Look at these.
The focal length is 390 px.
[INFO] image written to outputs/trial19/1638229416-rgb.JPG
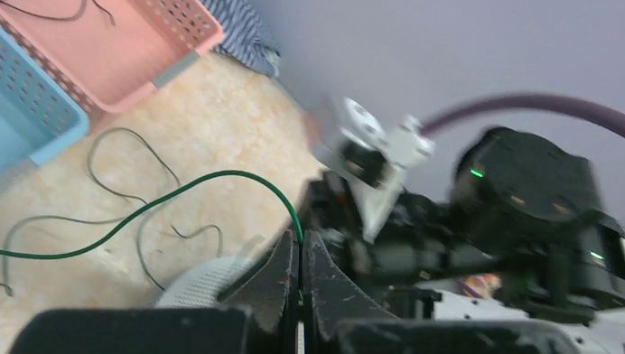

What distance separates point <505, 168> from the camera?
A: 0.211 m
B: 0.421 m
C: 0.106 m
A: 0.211 m
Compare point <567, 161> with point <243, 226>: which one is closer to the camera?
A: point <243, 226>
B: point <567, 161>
B: point <567, 161>
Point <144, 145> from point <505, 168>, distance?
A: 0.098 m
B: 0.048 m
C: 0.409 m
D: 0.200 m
C: 0.409 m
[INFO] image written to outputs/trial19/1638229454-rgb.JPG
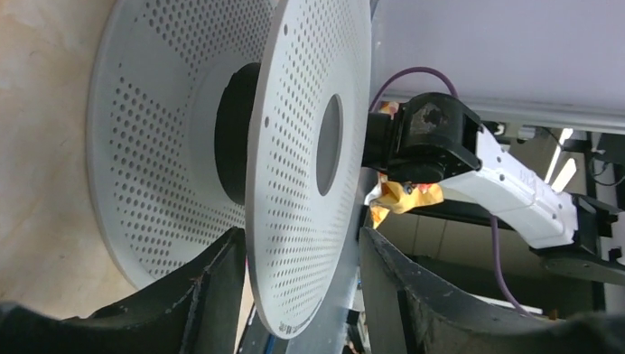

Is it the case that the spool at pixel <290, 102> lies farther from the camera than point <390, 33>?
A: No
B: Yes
A: No
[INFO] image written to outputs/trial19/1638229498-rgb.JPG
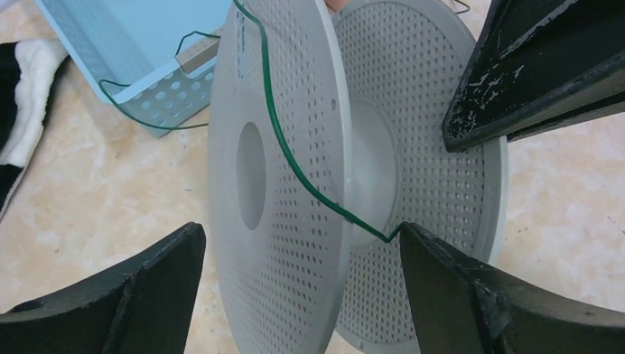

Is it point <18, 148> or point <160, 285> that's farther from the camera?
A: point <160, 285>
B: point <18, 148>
B: point <18, 148>
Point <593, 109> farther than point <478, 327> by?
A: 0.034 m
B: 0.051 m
A: 0.034 m
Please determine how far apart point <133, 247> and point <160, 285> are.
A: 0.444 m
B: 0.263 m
B: 0.263 m
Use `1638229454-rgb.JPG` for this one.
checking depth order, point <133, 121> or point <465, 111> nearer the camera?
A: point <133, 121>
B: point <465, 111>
A: point <133, 121>
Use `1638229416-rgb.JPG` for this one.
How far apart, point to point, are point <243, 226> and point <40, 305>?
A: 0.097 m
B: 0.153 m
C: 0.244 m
C: 0.244 m
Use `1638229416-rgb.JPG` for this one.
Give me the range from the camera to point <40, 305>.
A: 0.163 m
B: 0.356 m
B: 0.356 m
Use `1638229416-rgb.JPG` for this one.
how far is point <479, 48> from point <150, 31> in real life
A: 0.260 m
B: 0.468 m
B: 0.468 m
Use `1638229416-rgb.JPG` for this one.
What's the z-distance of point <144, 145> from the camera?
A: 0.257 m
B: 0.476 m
B: 0.476 m
